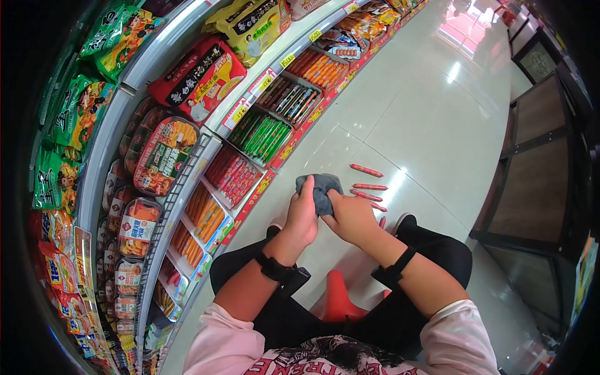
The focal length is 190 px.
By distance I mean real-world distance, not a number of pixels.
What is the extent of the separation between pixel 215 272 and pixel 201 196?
0.475 metres

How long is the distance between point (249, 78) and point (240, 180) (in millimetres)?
448

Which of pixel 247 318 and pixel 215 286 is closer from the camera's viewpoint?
pixel 247 318

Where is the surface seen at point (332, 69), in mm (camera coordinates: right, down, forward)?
(92, -562, 729)

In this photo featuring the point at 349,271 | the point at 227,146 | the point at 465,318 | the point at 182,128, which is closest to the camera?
the point at 465,318

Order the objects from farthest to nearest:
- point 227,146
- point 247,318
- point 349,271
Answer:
point 349,271
point 227,146
point 247,318

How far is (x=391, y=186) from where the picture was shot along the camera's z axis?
953 millimetres

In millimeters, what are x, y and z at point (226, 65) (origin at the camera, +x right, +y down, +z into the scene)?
(-206, -311, 356)

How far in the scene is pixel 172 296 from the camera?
733 mm

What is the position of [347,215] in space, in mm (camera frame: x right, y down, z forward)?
(70, 41, 368)

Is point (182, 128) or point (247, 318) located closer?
point (247, 318)

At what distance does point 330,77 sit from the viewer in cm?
72.6

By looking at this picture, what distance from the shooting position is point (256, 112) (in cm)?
75.0

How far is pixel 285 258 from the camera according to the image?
34.9 cm

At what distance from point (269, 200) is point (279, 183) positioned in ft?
0.324

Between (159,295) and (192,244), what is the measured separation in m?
0.458

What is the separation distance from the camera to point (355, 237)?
0.365 metres

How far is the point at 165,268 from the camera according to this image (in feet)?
2.723

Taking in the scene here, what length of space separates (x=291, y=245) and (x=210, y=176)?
24.77 inches

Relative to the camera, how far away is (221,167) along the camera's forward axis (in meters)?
0.774

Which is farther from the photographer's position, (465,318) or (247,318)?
(247,318)

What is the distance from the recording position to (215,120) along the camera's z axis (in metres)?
0.435

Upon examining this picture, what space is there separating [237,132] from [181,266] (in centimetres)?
70.2
